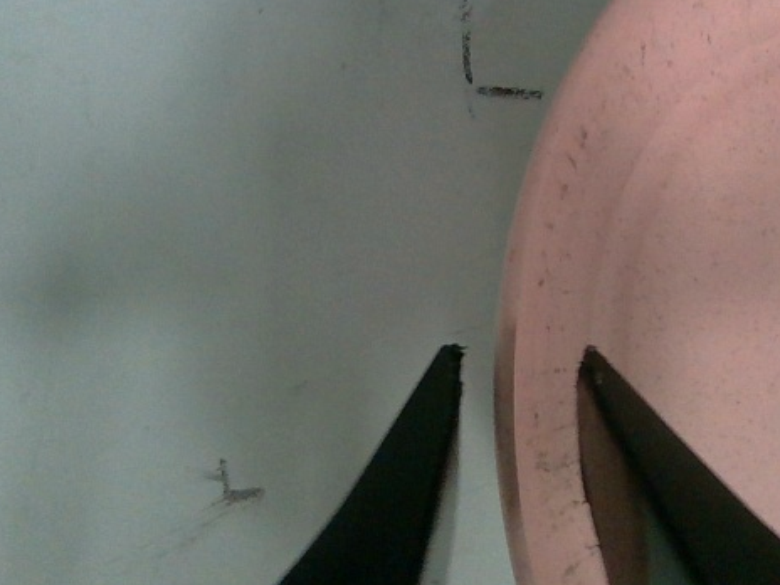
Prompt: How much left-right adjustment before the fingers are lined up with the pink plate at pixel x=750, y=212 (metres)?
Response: right by 0.060

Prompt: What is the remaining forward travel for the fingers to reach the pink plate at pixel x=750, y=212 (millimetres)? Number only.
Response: 53

